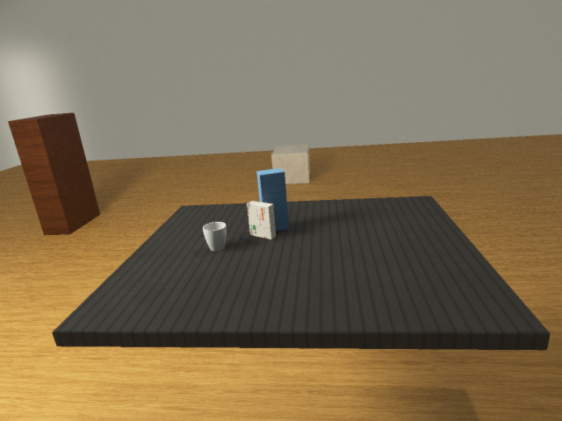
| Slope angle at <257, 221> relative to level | 90° |
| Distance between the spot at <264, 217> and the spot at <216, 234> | 4.4 inches |
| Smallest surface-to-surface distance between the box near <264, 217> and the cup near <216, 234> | 2.5 inches |
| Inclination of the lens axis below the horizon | 20° |
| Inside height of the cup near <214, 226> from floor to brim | 1.7 inches |
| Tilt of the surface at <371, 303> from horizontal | 0° |
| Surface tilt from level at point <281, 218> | 90° |
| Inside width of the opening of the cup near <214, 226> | 1.8 inches |
